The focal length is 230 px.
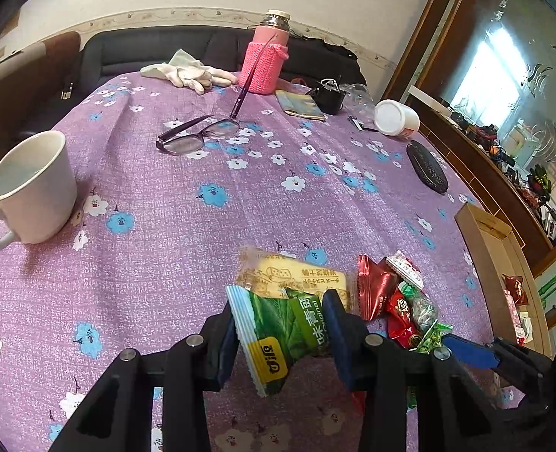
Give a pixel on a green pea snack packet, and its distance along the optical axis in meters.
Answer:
(282,332), 0.094 meters

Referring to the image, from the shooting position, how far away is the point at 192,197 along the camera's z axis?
0.641 feet

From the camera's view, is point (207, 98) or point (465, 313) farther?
point (207, 98)

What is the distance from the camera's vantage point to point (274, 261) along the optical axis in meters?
0.165

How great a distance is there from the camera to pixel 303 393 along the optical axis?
0.383ft

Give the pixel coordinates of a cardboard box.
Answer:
[501,268]

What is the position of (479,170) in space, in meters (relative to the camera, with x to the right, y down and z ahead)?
(0.936, -0.273, 0.754)

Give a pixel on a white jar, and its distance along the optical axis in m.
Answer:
(396,118), 0.428 m

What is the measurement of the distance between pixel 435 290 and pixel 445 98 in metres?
1.613

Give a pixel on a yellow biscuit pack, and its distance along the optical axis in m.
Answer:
(290, 275), 0.162 m

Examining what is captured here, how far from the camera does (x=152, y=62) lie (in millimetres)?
913

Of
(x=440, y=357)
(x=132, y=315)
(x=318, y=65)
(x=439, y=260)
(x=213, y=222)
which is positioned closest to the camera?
(x=440, y=357)

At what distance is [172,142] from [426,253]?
1.058 ft

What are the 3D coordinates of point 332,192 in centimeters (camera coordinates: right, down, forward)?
(6.1, -3.7, 25.2)

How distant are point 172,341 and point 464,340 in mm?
211

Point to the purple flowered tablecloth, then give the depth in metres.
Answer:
(173,222), 0.173 metres

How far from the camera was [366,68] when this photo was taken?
1398 millimetres

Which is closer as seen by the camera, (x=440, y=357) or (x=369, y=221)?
(x=440, y=357)

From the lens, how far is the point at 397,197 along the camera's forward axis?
0.290 metres

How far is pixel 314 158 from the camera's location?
0.283 meters

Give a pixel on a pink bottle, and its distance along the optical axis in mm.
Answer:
[265,56], 359 mm

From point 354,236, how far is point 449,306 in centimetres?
13.9

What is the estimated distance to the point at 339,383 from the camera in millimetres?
126
